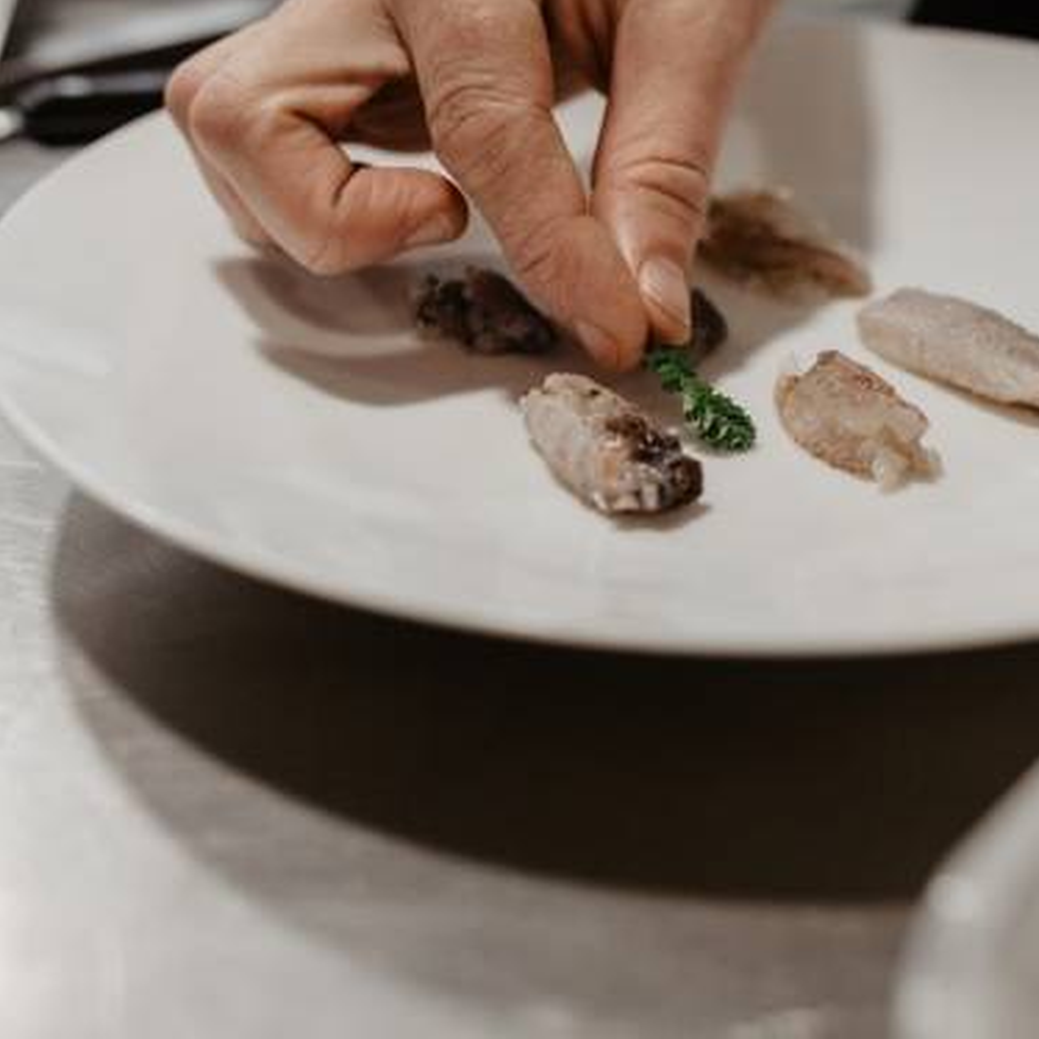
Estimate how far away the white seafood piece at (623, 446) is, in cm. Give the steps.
Endpoints: (527, 390), (688, 507)
Actual size ≈ 3.3 cm
Apparent size = √((688 − 527)² + (507 − 390)²) = 199 px
Focal length ≈ 2440 px
Depth = focal length × actual size / apparent size = 2440 × 3.3 / 199 = 40.5 cm
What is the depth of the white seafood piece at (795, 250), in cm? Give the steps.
Endpoints: (704, 230), (872, 284)
Actual size ≈ 3.6 cm
Apparent size = √((872 − 704)² + (284 − 230)²) = 176 px
Depth = focal length × actual size / apparent size = 2440 × 3.6 / 176 = 49.9 cm
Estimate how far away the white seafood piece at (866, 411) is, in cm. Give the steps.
Endpoints: (780, 377), (937, 468)
Actual size ≈ 3.2 cm
Apparent size = √((937 − 780)² + (468 − 377)²) = 181 px
Depth = focal length × actual size / apparent size = 2440 × 3.2 / 181 = 43.1 cm
